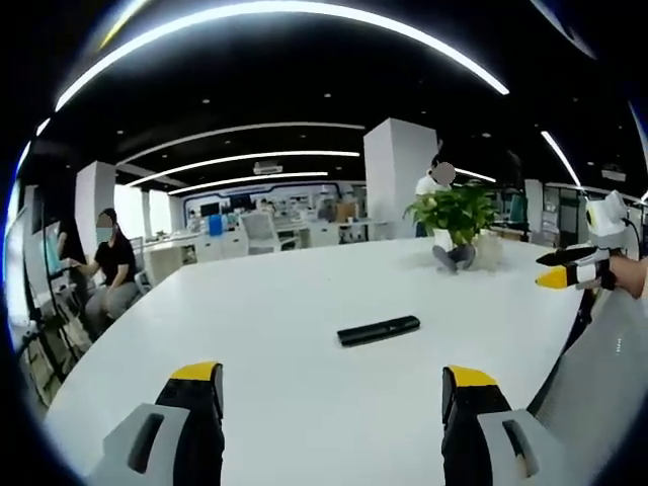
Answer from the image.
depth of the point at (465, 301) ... 17 in
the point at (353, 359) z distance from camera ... 12 in
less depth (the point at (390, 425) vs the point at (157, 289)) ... the point at (390, 425)
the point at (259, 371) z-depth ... 11 in
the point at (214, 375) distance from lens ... 3 in
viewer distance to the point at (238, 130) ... 111 in
